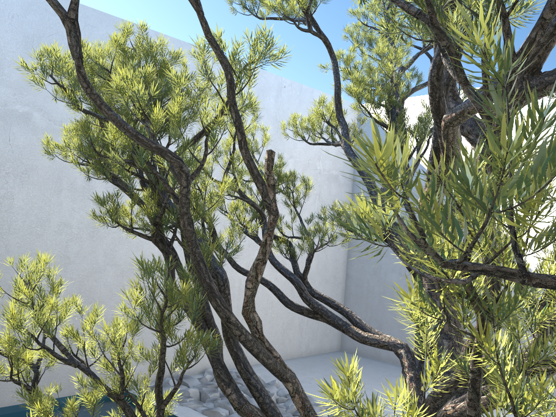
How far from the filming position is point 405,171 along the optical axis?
0.86ft

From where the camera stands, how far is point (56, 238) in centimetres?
373

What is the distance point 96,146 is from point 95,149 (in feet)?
0.17

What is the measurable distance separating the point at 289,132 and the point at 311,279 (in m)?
1.52

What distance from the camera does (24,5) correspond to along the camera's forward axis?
359 cm

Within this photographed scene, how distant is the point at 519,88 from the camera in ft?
4.99

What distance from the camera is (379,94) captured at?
2.12 meters

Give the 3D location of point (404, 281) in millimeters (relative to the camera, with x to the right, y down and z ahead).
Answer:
(1290, 743, 5473)

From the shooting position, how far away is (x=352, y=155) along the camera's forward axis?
6.46ft

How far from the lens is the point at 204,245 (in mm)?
1256

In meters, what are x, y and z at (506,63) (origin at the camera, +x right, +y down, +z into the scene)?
(0.14, -0.09, 0.33)

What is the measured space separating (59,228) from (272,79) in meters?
2.42

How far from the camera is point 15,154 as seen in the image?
3546 mm

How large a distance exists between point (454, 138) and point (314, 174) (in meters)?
4.30

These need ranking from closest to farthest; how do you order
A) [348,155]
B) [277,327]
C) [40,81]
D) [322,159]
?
[40,81]
[348,155]
[277,327]
[322,159]

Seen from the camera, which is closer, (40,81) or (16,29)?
(40,81)

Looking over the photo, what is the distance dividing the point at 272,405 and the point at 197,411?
2.53m

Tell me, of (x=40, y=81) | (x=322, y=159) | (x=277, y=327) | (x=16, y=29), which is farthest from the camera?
(x=322, y=159)

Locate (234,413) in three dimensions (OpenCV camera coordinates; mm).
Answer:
(-297, 1394, 3590)

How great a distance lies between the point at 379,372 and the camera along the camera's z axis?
201 inches

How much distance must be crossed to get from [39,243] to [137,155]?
302cm

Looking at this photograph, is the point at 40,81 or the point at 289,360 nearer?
the point at 40,81

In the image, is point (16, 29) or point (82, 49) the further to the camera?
point (16, 29)
